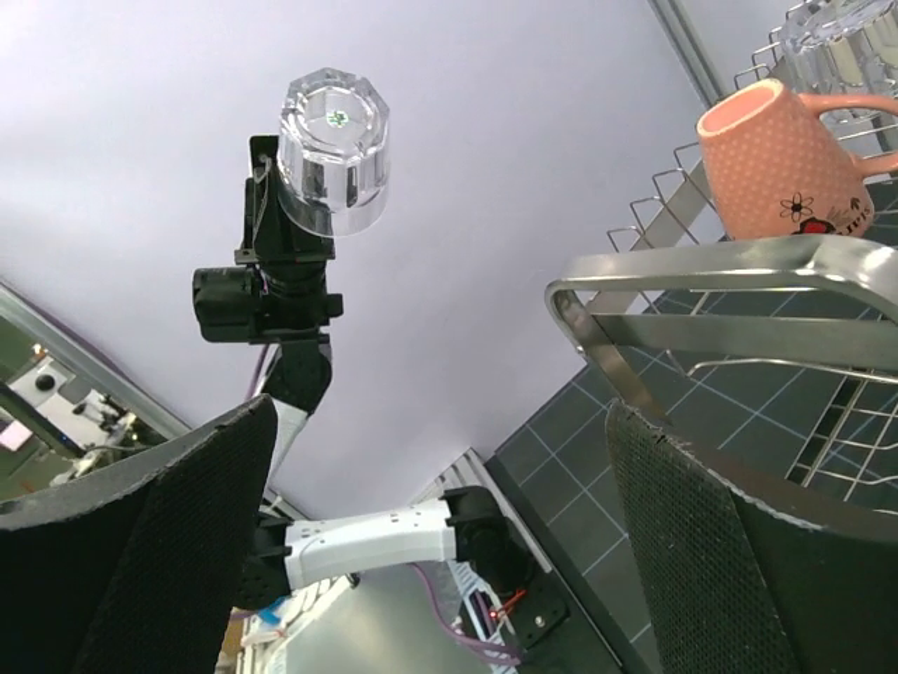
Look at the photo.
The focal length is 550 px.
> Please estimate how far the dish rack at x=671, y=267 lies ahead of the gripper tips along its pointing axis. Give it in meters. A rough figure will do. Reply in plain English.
In the pointing direction, the distance still to close between the jaws and the dish rack at x=671, y=267 is 0.10 m.
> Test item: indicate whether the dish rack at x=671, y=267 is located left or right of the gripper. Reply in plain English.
To center on the dish rack at x=671, y=267, the arm must translate right.
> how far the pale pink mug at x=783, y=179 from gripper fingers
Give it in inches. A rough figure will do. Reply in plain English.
The straight-line distance between the gripper tips and the pale pink mug at x=783, y=179 is 9 in.
